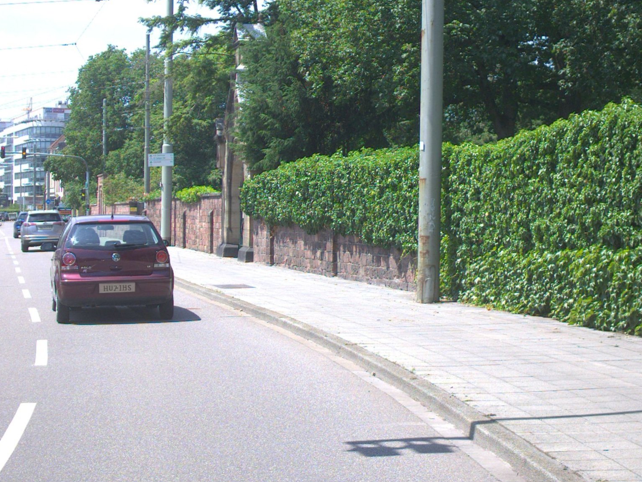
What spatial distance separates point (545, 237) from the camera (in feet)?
58.4

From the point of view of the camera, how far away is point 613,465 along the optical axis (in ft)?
26.2

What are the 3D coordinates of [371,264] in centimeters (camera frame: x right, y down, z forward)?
(97, 45, 2742)

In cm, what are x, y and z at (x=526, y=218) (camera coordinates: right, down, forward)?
(266, -29, 1847)

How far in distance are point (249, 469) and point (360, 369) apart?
214 inches

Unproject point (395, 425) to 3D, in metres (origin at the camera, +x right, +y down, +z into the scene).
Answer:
(0.52, 1.29, 10.05)

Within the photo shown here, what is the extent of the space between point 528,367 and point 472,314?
6245 mm

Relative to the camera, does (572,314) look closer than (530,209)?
Yes

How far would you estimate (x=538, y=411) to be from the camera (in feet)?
33.2

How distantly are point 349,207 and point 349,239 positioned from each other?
1394 mm

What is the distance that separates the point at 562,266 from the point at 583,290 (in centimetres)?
53

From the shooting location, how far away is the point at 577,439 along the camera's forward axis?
893 cm

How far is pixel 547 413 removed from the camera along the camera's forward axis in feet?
33.1

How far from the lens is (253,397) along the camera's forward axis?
11651mm

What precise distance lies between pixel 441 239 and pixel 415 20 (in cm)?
1204

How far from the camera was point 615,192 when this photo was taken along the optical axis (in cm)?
1567

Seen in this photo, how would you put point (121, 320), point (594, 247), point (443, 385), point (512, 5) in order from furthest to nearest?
point (512, 5) → point (121, 320) → point (594, 247) → point (443, 385)

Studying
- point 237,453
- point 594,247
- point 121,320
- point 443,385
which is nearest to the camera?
point 237,453

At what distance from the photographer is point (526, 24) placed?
110 feet

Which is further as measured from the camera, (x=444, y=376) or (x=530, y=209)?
(x=530, y=209)

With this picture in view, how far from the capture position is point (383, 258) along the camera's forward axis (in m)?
26.5

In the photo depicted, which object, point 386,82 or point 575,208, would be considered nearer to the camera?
point 575,208

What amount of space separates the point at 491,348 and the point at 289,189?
1948 centimetres
